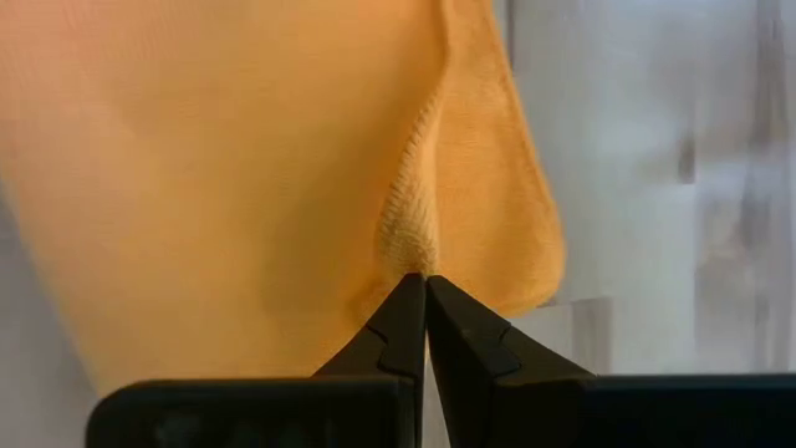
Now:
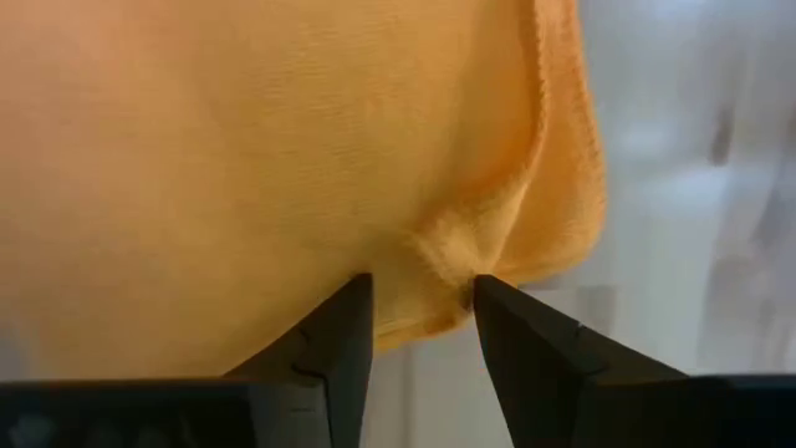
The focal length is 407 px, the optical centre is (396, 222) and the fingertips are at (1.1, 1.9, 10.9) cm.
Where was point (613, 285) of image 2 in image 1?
[610, 296]
